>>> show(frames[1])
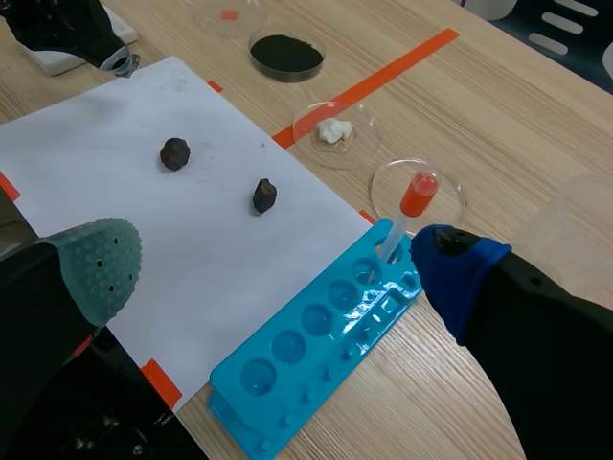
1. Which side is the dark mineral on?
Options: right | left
left
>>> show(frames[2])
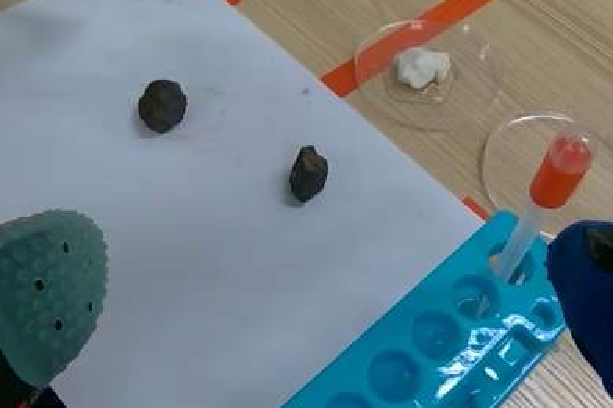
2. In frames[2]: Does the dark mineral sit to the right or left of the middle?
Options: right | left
left
